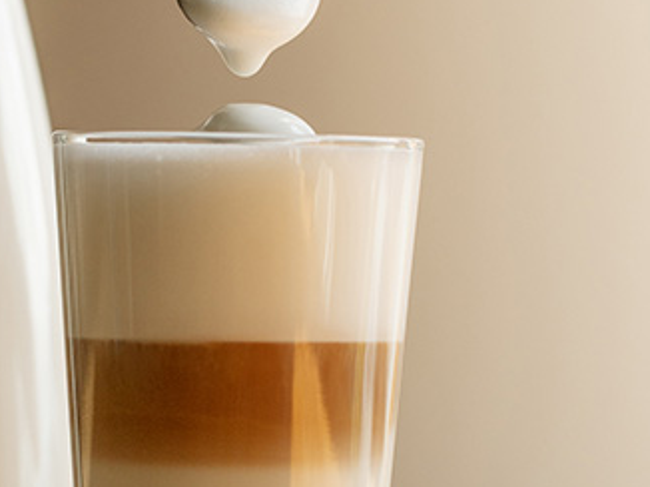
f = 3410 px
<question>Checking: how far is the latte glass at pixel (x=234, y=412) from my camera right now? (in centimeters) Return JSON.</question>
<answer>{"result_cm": 73.8}</answer>
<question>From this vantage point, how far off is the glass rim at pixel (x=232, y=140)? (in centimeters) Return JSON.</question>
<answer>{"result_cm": 74.0}</answer>
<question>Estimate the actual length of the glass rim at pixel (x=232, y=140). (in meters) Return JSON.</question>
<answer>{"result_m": 0.081}</answer>
